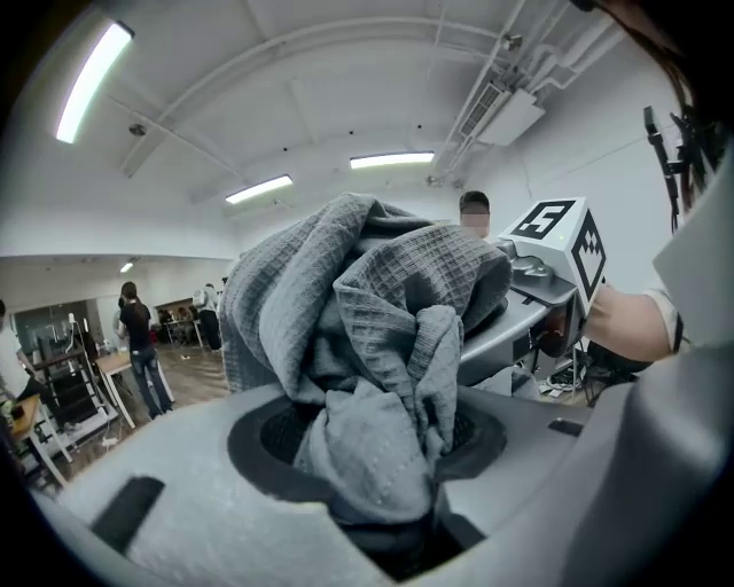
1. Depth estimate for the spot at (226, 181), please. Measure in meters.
2.413
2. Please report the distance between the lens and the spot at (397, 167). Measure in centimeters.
295.1
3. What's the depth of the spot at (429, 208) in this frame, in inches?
139.1
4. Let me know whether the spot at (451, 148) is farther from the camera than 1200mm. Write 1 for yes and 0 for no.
1
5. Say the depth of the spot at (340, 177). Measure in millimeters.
3098
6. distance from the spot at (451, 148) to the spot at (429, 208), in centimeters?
136.4
